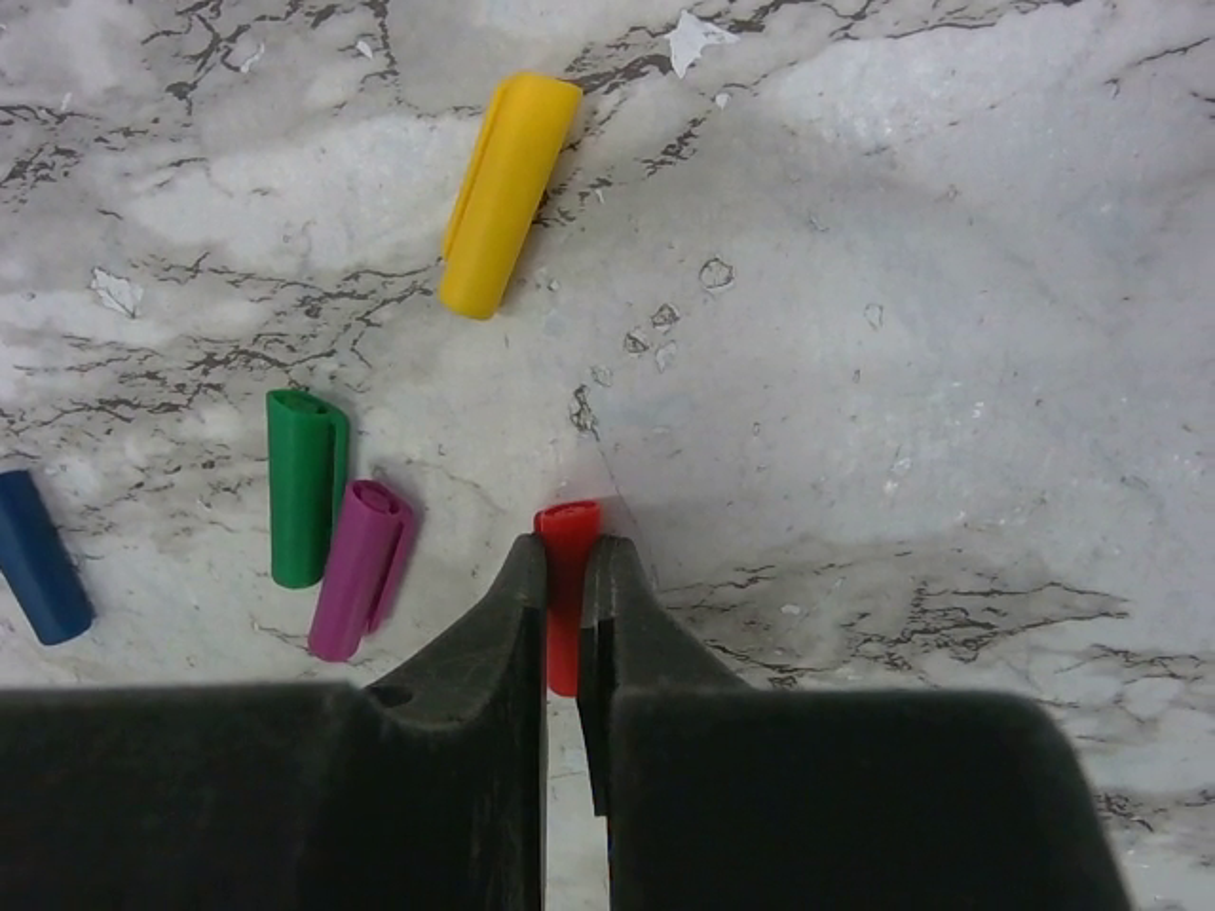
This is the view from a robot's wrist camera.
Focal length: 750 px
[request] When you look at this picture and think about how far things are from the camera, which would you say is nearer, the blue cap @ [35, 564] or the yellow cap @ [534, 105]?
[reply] The yellow cap.
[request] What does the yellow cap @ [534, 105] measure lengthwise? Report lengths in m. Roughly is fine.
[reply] 0.04 m.
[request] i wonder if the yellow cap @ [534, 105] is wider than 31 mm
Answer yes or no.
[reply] No.
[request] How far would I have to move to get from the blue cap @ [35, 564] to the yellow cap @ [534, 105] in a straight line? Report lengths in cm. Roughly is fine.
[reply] 15 cm.
